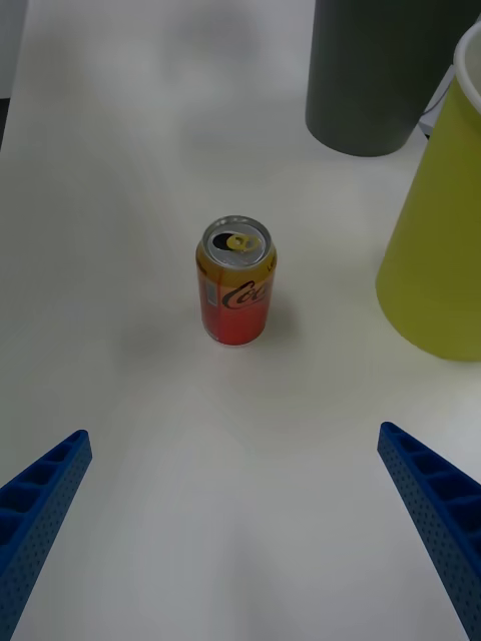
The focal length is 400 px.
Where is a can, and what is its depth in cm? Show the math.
Position in the image: (235, 280)
Endpoints: (198, 280), (273, 280)
Size in the image = 273 - 198 = 75 px
Real size ≈ 6.0 cm
Depth = focal length * real size / size in the image = 400 * 6.0 / 75 = 32.0 cm
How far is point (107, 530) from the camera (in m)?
0.303
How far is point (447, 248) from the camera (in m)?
0.303
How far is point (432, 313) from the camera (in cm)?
35.8
